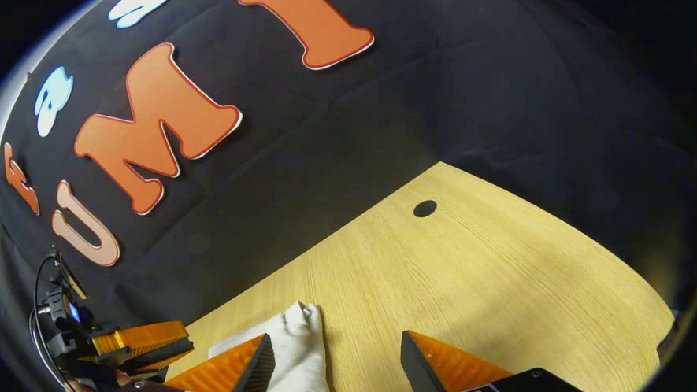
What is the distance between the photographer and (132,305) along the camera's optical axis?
1.967 ft

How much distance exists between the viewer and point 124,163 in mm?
410

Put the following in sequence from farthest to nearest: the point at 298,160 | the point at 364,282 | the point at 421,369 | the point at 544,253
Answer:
the point at 298,160 → the point at 364,282 → the point at 544,253 → the point at 421,369

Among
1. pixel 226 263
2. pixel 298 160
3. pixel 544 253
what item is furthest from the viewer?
pixel 226 263

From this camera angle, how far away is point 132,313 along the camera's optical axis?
60.4cm

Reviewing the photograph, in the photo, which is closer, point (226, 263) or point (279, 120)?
point (279, 120)

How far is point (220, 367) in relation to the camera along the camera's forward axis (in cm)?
8.1

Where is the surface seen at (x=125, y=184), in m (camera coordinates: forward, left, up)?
(0.436, 0.504, 0.066)

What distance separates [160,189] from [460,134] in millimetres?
705

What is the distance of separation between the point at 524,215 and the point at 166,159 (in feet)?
2.151

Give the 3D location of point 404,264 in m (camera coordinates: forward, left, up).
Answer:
(0.410, -0.095, -0.124)

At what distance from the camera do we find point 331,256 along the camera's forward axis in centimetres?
57.4

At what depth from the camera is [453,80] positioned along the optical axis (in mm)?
502

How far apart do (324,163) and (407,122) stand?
21.0 cm

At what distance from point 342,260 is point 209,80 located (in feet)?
1.634

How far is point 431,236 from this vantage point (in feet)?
1.398

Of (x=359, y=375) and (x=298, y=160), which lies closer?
(x=359, y=375)

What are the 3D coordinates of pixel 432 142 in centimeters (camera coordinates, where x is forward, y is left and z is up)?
(58.7, -19.9, 15.2)

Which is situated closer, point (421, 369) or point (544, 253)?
point (421, 369)

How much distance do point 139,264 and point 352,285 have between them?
63.8 cm

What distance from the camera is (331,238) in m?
0.641

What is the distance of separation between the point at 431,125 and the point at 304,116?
0.285 meters

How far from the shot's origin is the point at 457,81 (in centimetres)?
50.1
